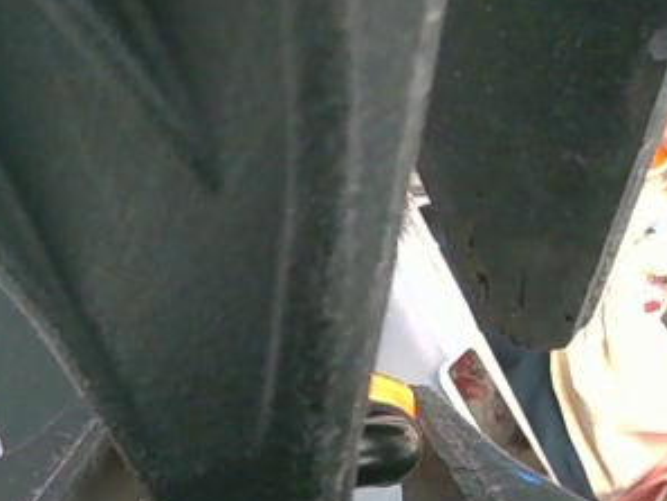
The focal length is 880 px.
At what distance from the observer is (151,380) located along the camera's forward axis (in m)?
0.067

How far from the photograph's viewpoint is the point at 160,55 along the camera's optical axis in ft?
0.172

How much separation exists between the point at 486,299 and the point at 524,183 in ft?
0.057

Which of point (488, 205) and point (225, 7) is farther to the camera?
point (488, 205)

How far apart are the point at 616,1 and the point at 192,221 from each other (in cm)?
5.9

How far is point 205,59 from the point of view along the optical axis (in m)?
0.051

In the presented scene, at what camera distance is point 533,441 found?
760 millimetres

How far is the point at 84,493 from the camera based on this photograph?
0.100 m

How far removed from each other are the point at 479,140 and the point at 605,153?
0.050 feet

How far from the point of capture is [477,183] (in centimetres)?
11.1

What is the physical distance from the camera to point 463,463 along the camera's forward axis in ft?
0.340

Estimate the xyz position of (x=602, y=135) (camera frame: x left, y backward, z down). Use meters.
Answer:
(-0.030, -0.100, -0.013)

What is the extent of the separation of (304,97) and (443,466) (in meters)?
0.070

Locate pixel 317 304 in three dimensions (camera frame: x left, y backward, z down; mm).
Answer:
(1, -55, 3)

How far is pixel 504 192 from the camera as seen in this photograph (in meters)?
0.109

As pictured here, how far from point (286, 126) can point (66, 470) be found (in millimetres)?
64

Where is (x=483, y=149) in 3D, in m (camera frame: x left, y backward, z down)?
(-0.018, -0.109, -0.012)

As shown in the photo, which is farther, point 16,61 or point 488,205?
point 488,205

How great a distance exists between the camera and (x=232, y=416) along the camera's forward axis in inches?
2.49

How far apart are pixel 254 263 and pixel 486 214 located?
0.204 feet
